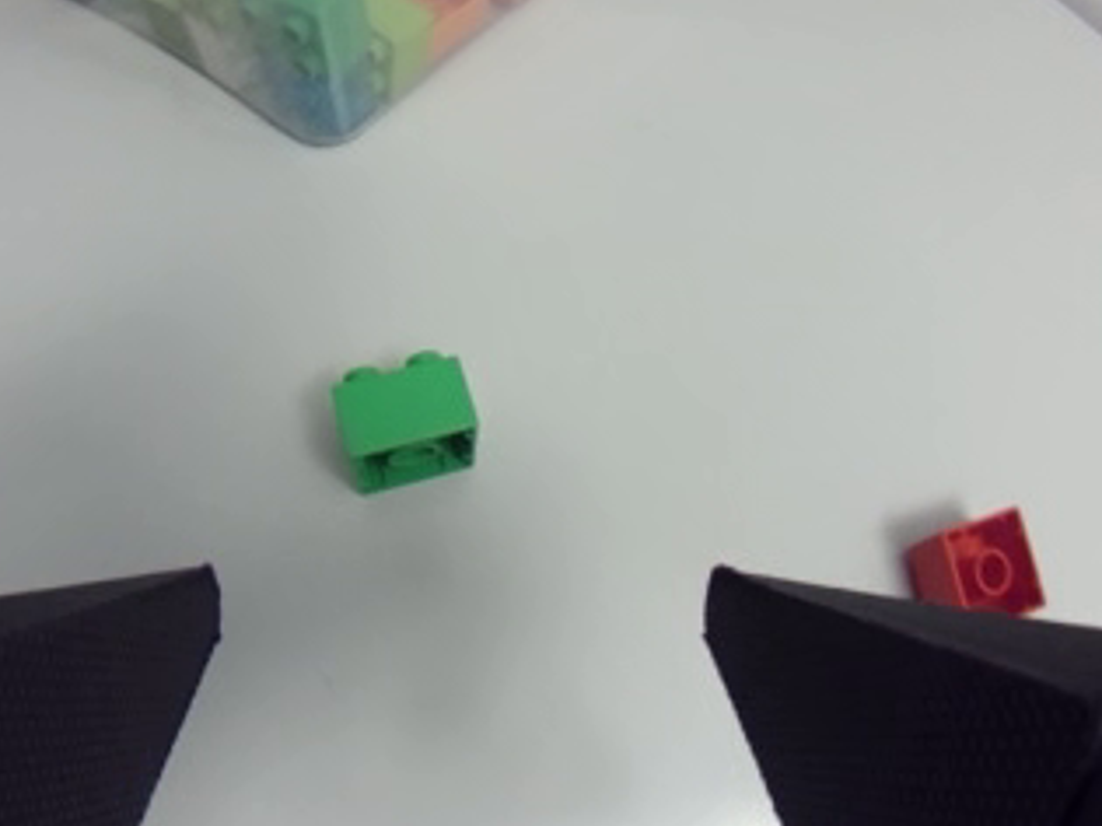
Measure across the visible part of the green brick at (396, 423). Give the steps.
Physical size: about 3.3 cm
Endpoints: (337, 438), (473, 404)
Apparent size = sqrt((473 - 337)^2 + (438 - 404)^2) = 140 px
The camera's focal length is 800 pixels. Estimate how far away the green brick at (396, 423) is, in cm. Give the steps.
Depth = focal length * physical size / apparent size = 800 * 3.3 / 140 = 18.9 cm
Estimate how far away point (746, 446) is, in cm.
21.8
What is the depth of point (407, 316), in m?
0.232
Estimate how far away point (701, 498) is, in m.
0.211
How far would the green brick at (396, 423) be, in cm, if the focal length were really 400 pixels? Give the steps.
Depth = focal length * physical size / apparent size = 400 * 3.3 / 140 = 9.4 cm
